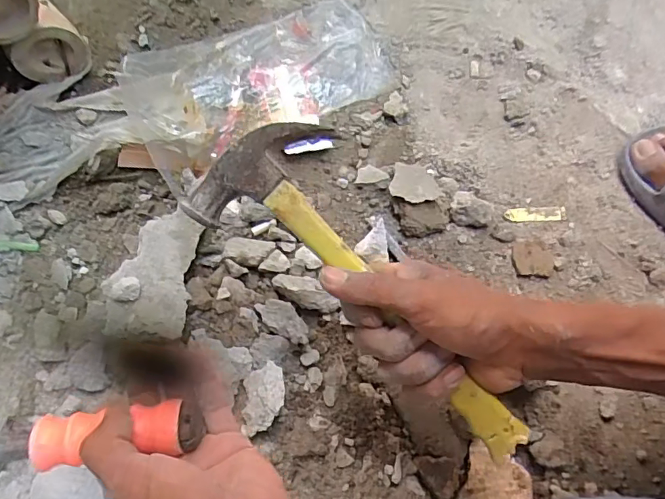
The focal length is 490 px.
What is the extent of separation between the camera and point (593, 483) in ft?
1.38

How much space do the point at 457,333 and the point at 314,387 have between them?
172 mm

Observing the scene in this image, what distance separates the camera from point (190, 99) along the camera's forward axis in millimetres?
492

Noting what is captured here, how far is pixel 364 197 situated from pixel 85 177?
0.28 metres

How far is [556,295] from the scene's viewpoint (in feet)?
1.55

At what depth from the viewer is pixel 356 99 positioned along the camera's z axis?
20.87 inches

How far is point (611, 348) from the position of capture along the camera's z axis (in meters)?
0.29

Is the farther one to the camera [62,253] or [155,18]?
[155,18]

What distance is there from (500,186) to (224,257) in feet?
0.97

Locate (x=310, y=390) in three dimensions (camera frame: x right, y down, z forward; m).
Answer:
(-0.019, 0.120, 0.414)

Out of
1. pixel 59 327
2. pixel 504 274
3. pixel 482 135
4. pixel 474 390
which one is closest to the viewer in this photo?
pixel 474 390

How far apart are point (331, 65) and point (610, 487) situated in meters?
0.49

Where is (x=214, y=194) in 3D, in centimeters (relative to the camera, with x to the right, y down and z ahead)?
(-8.2, -3.8, 33.6)

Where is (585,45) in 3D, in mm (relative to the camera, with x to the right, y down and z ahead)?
(296, -239, 569)

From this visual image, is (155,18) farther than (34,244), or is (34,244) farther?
(155,18)

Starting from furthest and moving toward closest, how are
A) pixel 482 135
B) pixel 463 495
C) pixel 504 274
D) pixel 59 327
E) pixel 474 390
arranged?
pixel 482 135 > pixel 504 274 > pixel 59 327 > pixel 463 495 > pixel 474 390

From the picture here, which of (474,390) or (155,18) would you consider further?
(155,18)

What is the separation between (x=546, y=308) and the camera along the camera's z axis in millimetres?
296

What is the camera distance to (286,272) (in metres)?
0.46

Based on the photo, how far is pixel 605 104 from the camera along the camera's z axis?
1.780ft

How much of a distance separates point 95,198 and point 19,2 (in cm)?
18.5

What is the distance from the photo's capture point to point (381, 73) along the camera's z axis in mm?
553

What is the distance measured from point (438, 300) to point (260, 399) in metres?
0.19
